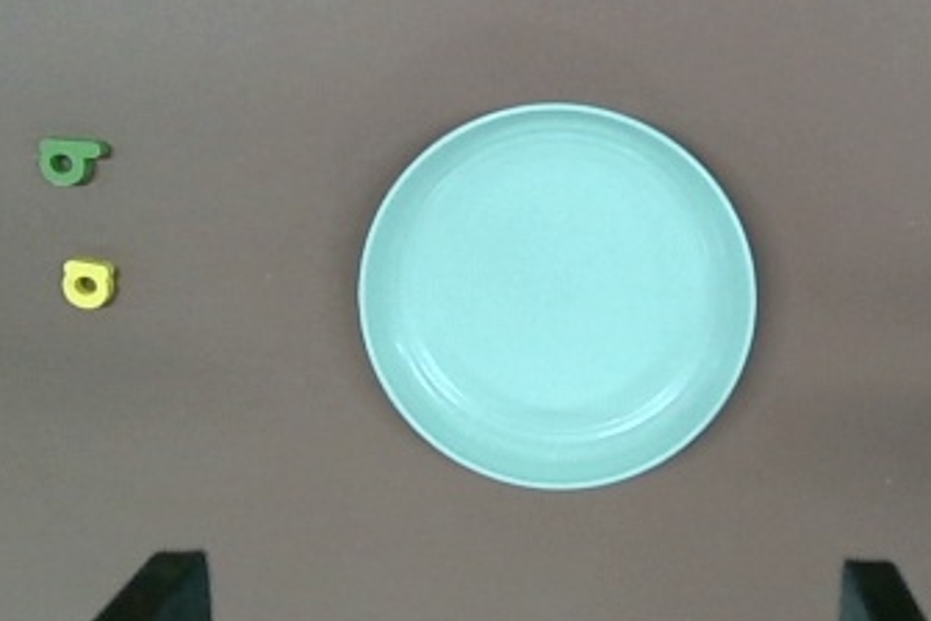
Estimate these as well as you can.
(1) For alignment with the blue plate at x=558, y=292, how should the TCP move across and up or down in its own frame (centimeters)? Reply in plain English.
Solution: In the gripper's own frame, pointing the fingers straight at the blue plate at x=558, y=292 calls for a shift of 1.0 centimeters left and 3.7 centimeters down.
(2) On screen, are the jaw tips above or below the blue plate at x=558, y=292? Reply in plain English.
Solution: In the 2D image, the jaw tips are below the blue plate at x=558, y=292.
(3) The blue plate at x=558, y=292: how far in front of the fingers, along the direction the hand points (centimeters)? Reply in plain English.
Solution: The forward distance from the fingertips along the gripper's axis to the blue plate at x=558, y=292 is 38.9 centimeters.
